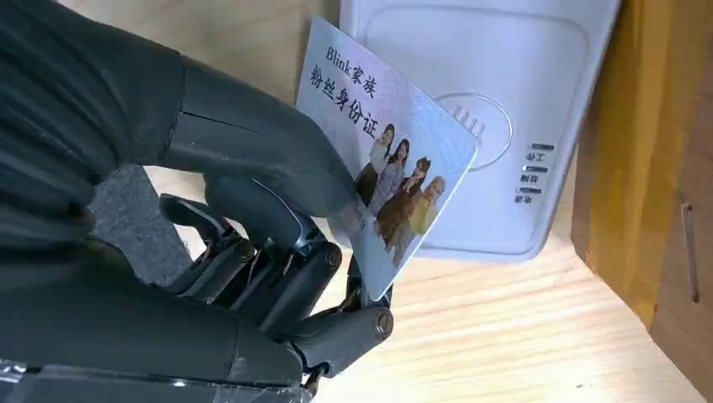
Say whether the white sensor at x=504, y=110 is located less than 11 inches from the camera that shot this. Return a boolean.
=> True
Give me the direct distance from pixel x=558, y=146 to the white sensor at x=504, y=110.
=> 1.2 inches
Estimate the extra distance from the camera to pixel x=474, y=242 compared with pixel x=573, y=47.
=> 1.6 inches
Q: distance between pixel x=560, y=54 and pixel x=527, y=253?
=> 3.7 inches
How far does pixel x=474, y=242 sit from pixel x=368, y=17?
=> 4.6 inches
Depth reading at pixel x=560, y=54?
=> 5.7 inches
